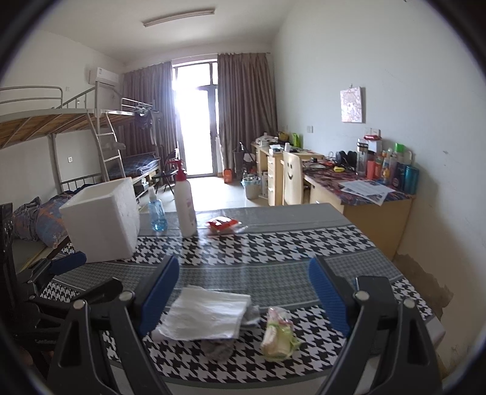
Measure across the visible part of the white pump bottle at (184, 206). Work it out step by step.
True span ≈ 19.7 cm
Endpoints: (177, 160), (190, 237)
Apparent span = √((190 - 177)² + (237 - 160)²) = 78 px
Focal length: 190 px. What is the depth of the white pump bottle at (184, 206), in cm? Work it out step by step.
Distance = focal length · true span / apparent span = 190 · 19.7 / 78 = 48.0 cm
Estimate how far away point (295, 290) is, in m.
0.297
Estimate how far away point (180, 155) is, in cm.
375.1
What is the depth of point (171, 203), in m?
2.740
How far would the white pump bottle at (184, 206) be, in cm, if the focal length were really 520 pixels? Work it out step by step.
Distance = focal length · true span / apparent span = 520 · 19.7 / 78 = 131.3 cm
